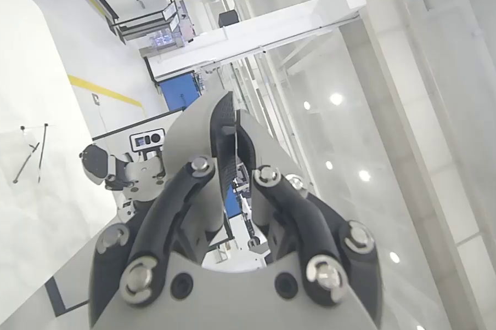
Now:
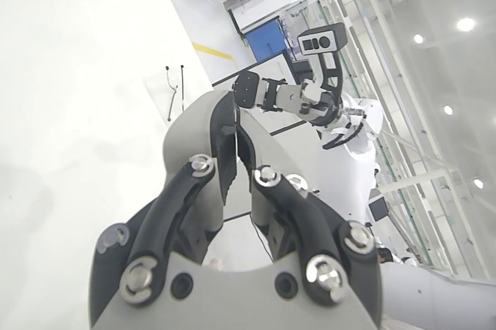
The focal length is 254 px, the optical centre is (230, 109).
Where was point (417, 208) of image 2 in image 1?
hidden
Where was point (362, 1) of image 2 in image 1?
[265, 70]
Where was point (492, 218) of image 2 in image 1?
hidden
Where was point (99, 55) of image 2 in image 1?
out of view
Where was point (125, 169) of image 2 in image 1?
out of view
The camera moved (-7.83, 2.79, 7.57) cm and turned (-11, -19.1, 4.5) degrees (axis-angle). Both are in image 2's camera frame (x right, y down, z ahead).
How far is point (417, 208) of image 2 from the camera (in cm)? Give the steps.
Match in image 1: hidden, so can't triangulate
Depth by eye: about 414.7 cm
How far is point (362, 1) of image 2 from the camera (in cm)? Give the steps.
Match in image 1: (265, 70)
Lens distortion: small
Corrected for the turn = (265, 70) rotated by (11, 19.1, -4.5) degrees = (358, 3)
Shift in x = 358 - 362 = -4 px, too small to triangulate
Depth by eye: about 403.5 cm
